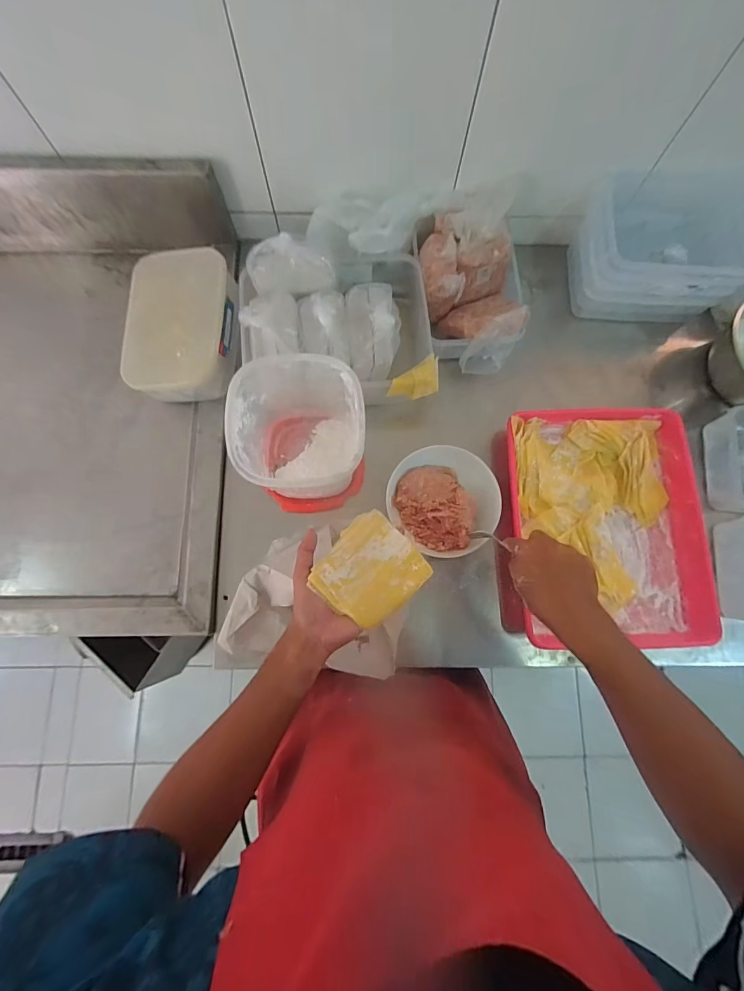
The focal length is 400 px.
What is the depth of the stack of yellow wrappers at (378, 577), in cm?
49.8
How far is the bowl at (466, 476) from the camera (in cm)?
63.1
